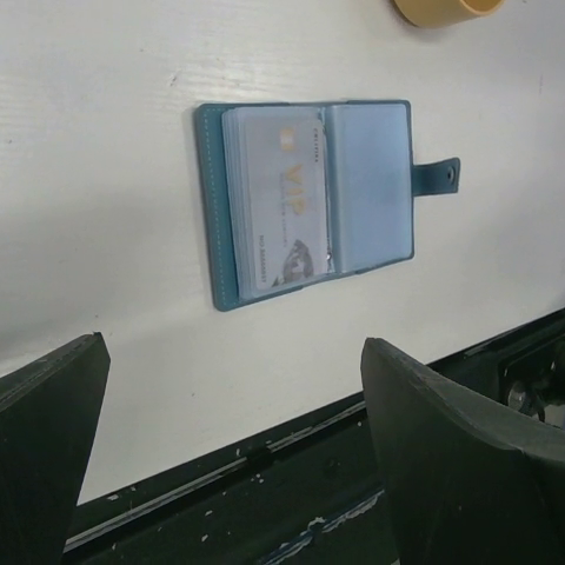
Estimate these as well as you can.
- Which way should the wrist camera pan, right or left, to push the card holder at (374, 177) out of the image soonest? Answer in JSON.
- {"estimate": "left"}
- Would swinging the camera right bring the card holder at (374, 177) closer to the middle of the image? Answer in JSON.
- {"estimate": "yes"}
